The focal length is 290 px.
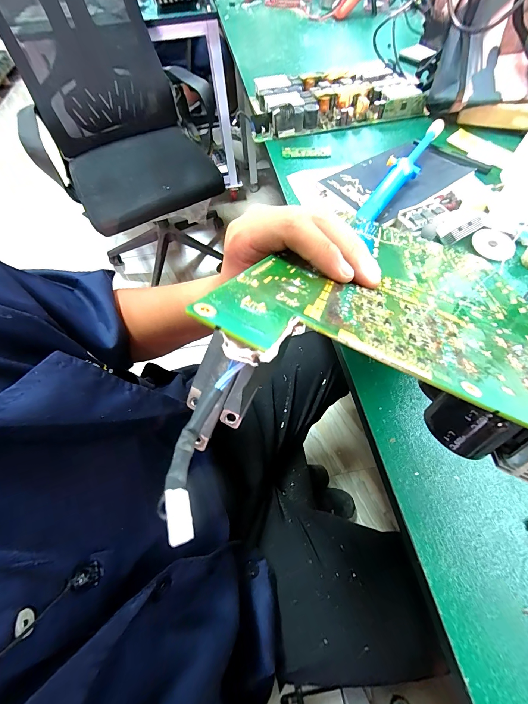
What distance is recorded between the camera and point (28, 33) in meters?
1.135

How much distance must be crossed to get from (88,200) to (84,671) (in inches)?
48.97

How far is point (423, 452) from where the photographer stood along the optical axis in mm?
273

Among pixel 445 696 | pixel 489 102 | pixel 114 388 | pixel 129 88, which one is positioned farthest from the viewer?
pixel 129 88

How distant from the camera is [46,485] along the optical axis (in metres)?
0.185

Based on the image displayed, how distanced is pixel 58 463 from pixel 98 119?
147.1 cm

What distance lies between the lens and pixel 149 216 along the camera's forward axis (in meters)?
1.051

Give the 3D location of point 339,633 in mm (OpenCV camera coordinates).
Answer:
(94, 351, 366)

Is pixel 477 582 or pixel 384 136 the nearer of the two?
pixel 477 582

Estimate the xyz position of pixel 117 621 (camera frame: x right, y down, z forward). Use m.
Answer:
(-0.085, 0.156, 0.170)

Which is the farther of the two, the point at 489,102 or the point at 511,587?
the point at 489,102

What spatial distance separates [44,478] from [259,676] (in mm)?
326

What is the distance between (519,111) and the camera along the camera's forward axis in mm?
533

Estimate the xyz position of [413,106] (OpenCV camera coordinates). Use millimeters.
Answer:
(305, -501, 586)

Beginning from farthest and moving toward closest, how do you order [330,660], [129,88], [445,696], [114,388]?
[129,88] → [445,696] → [330,660] → [114,388]

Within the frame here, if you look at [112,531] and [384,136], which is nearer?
[112,531]

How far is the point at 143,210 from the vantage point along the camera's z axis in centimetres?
101.1

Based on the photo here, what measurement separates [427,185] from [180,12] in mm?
1319

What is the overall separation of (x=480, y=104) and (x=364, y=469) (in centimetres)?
98.5

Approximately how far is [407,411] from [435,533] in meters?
0.103

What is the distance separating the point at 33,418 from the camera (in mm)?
153

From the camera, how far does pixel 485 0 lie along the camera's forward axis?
47.4 cm

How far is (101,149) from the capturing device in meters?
1.208
